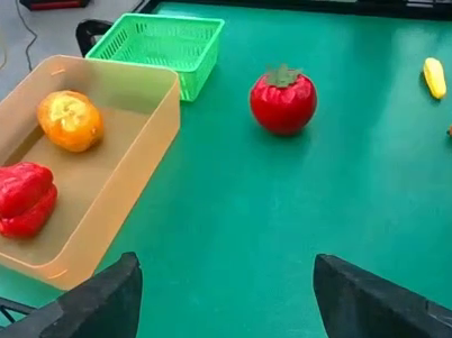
Q1. Is the orange round fruit located at column 71, row 119 less or more of a hazard to an arm working on the left side of the view than to one on the right?
(A) less
(B) more
A1. (B)

Q2. Drag the red pepper located at column 14, row 199 horizontally toward the nearest side edge of the frame. Which of its sides is at the front, right or left?
(A) right
(B) left
A2. (B)

